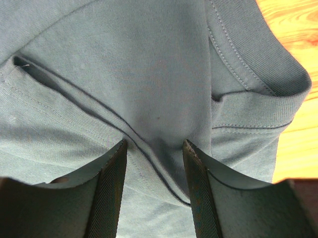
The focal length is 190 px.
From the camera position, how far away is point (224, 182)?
2.66 inches

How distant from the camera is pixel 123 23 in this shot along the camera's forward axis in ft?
0.362

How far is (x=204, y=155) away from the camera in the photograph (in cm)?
10.6

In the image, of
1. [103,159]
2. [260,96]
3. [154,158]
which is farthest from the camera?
[154,158]

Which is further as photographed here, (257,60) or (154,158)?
(154,158)

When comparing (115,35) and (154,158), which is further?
(154,158)

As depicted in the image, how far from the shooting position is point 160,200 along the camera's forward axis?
18.4 centimetres

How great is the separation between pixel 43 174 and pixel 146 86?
0.126 meters

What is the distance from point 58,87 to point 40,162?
6.8 centimetres

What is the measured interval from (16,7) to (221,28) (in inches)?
4.52

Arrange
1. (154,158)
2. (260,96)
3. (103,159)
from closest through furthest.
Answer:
(103,159) < (260,96) < (154,158)

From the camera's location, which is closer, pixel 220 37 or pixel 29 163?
pixel 220 37

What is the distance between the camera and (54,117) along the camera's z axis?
13.5 cm

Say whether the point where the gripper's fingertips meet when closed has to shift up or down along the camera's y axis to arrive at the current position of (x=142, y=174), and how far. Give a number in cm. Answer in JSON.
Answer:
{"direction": "down", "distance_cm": 2.6}

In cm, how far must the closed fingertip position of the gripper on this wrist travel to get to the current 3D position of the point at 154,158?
1.2

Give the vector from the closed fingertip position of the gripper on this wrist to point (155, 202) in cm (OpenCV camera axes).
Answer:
(0.0, 6.3, 3.8)

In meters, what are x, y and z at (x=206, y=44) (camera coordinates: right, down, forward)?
(0.029, -0.044, 0.114)

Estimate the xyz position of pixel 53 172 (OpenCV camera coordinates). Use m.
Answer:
(-0.091, 0.049, 0.170)

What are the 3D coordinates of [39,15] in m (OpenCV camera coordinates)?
(-0.065, -0.057, 0.105)

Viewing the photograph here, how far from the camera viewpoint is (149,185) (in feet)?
0.538

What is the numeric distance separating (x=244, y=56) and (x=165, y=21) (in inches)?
2.08

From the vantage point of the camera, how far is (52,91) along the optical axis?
12.6 cm

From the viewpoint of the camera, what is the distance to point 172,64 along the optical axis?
0.122m

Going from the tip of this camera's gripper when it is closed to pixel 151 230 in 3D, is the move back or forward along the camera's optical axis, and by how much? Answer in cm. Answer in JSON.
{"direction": "forward", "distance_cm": 5.9}

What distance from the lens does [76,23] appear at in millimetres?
110

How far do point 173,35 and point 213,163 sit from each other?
7.6 centimetres
